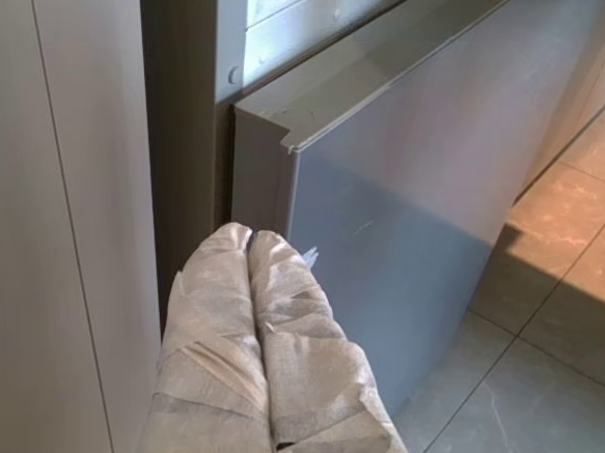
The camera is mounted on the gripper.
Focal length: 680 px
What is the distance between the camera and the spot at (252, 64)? The spot at (252, 64) sits about 43.4 cm away.
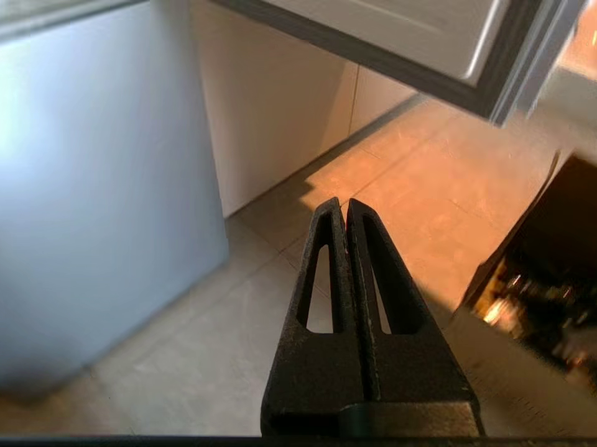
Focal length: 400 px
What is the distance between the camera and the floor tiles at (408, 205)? The floor tiles at (408, 205) sits about 135.5 cm away.
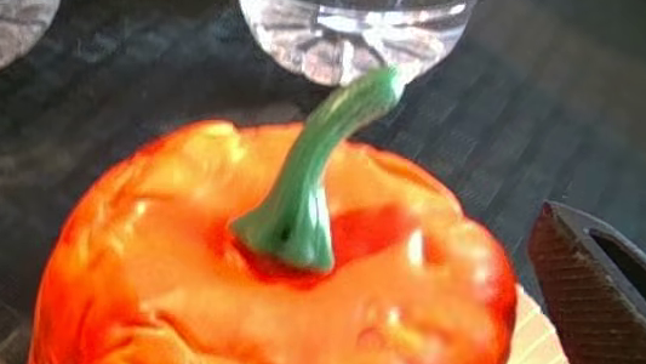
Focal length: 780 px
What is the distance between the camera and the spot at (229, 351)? The spot at (229, 351) sits about 9.9 cm away.
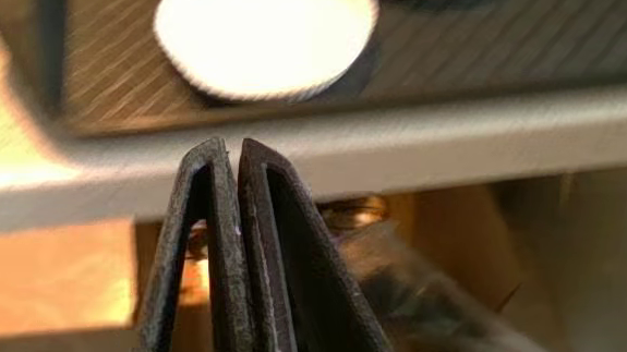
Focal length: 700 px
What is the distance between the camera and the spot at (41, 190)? The spot at (41, 190) sits about 32.5 cm away.
